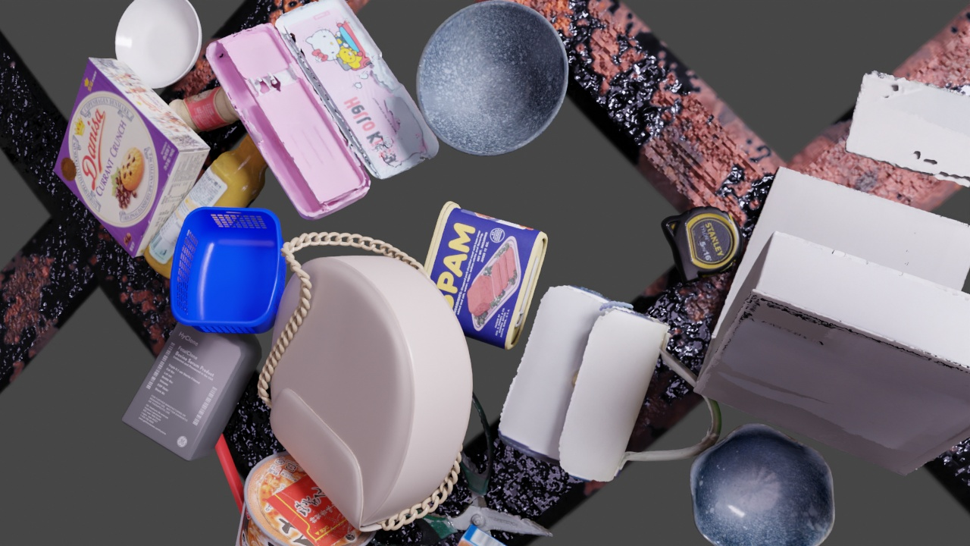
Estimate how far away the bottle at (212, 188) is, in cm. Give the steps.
Endpoints: (149, 265), (261, 154)
Actual size ~ 15.9 cm
Size in pixels = sqrt((261 - 149)**2 + (265 - 154)**2) = 158 px
Focal length ~ 700 px
Depth = focal length * actual size / size in pixels = 700 * 15.9 / 158 = 70.4 cm
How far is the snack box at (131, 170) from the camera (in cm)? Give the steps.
Endpoints: (81, 81), (189, 190)
Actual size ~ 15.8 cm
Size in pixels = sqrt((189 - 81)**2 + (190 - 81)**2) = 153 px
Depth = focal length * actual size / size in pixels = 700 * 15.8 / 153 = 72.3 cm
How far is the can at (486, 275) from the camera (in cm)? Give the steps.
Endpoints: (507, 221), (469, 337)
Actual size ~ 11.1 cm
Size in pixels = sqrt((507 - 469)**2 + (337 - 221)**2) = 122 px
Depth = focal length * actual size / size in pixels = 700 * 11.1 / 122 = 63.7 cm
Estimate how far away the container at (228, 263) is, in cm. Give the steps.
Endpoints: (228, 207), (228, 333)
Actual size ~ 11.8 cm
Size in pixels = 333 - 207 = 126 px
Depth = focal length * actual size / size in pixels = 700 * 11.8 / 126 = 65.6 cm
